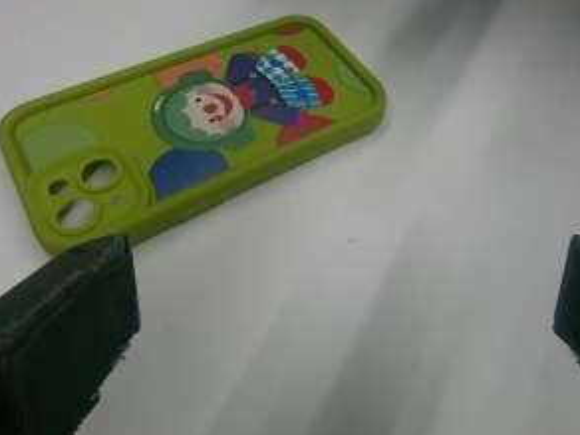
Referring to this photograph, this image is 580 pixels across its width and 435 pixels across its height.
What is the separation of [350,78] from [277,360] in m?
0.128

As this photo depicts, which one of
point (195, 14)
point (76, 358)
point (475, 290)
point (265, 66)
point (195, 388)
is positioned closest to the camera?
point (76, 358)

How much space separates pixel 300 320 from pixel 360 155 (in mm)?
78

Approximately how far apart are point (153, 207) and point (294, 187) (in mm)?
55

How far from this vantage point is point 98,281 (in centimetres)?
7.5

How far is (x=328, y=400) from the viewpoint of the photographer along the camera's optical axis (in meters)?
0.136

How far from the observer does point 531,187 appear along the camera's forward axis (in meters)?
0.183

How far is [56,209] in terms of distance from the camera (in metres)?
0.153

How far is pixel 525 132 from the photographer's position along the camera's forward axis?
199 millimetres

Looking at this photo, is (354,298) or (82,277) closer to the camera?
(82,277)

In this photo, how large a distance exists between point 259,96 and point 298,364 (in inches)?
4.41

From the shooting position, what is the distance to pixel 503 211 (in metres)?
0.176

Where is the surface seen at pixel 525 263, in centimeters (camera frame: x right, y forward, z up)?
(9.2, 16.4, -1.8)

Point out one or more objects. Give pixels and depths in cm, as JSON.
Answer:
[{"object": "case", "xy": [189, 132], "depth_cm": 17.5}]

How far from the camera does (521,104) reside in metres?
0.208

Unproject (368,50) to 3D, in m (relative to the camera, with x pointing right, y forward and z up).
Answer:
(0.041, 0.222, 0.086)

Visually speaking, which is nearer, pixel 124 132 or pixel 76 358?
pixel 76 358

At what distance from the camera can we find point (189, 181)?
0.536ft
